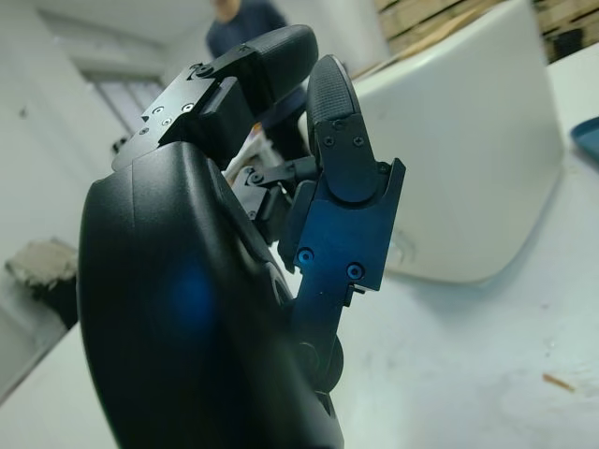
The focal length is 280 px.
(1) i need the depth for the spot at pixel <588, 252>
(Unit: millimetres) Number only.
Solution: 190
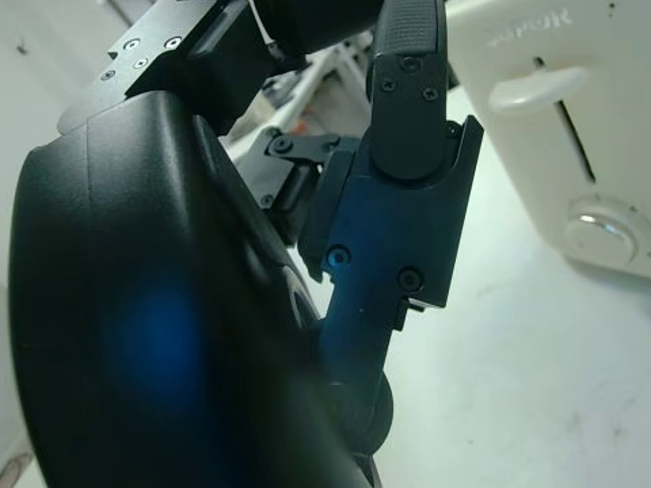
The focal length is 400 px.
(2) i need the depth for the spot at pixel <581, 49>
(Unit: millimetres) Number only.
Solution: 147
